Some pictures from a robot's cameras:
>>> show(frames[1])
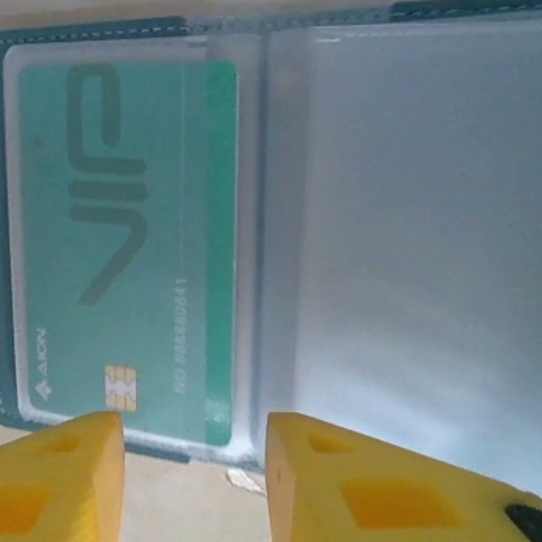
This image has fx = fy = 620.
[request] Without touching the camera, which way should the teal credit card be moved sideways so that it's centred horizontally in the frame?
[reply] right
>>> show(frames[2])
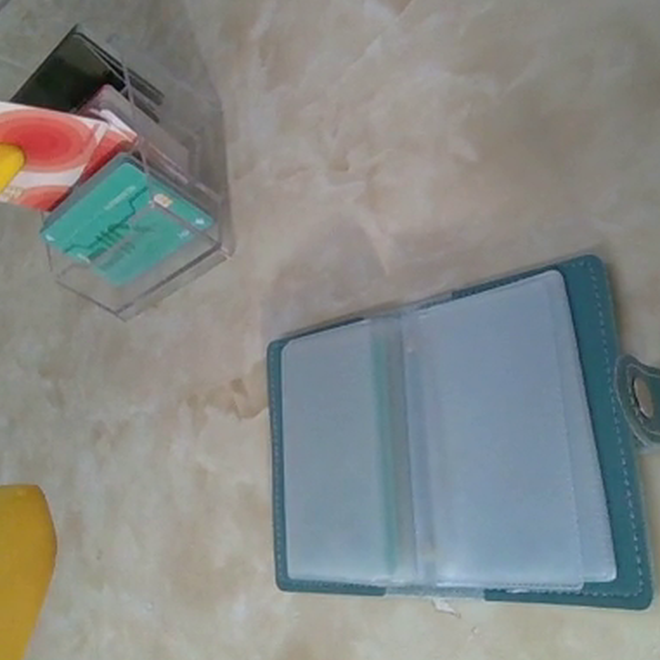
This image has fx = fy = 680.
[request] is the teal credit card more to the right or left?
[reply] left
